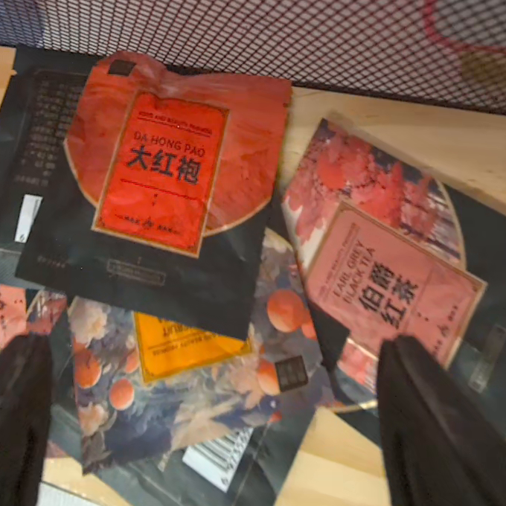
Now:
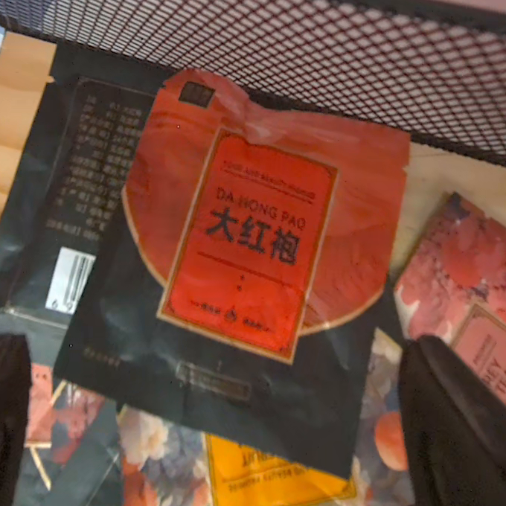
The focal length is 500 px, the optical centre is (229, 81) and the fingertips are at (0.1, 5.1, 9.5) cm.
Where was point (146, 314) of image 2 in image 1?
[83, 228]
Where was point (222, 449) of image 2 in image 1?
[147, 325]
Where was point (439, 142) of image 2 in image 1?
[314, 84]
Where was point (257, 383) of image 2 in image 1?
[170, 272]
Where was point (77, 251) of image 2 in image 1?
[36, 196]
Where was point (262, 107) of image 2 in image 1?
[176, 74]
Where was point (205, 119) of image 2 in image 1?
[127, 84]
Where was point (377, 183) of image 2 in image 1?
[262, 118]
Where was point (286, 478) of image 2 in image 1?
[198, 343]
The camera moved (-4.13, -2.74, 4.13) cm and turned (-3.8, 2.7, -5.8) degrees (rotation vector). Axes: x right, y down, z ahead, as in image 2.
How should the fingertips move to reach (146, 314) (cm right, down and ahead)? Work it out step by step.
In image 1: (83, 228)
Lens distortion: small
With the camera's turn undone = (83, 228) rotated by (3.8, -2.7, 5.8) degrees = (47, 178)
Disparity in y = 178 − 314 = -136 px
Pixels from centre = 178 − 81 = 97 px
Depth = (focal length × move down − pixels from centre × move ahead) ÷ disparity = (500 × (-2.74) − 97 × 4.13) ÷ (-136) = (-1370 − 400.61) ÷ (-136) = -1770.61 ÷ (-136) = 13.0 cm
Right of the camera ≈ -2.2 cm
Down from the camera ≈ 5.7 cm
Offset = (right, down, depth) − fingertips = (-2.2, 5.7, 13.0) − (0.1, 5.1, 9.5) = (-2.3, 0.6, 3.5) cm
If I closed now, would that point be between the fingertips? no
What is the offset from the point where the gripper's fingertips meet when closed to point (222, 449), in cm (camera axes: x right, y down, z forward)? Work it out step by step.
In image 1: (147, 325)
Lens distortion: small
With the camera's turn undone = (147, 325) rotated by (3.8, -2.7, 5.8) degrees = (103, 277)
Disparity in y = 277 − 449 = -172 px
Pixels from centre = 277 − 81 = 196 px
Depth = (focal length × move down − pixels from centre × move ahead) ÷ disparity = (500 × (-2.74) − 196 × 4.13) ÷ (-172) = (-1370 − 809.48) ÷ (-172) = -2179.48 ÷ (-172) = 12.7 cm
Right of the camera ≈ -0.2 cm
Down from the camera ≈ 8.7 cm
Offset = (right, down, depth) − fingertips = (-0.2, 8.7, 12.7) − (0.1, 5.1, 9.5) = (-0.3, 3.6, 3.2) cm
If I closed now, would that point be between the fingertips? no
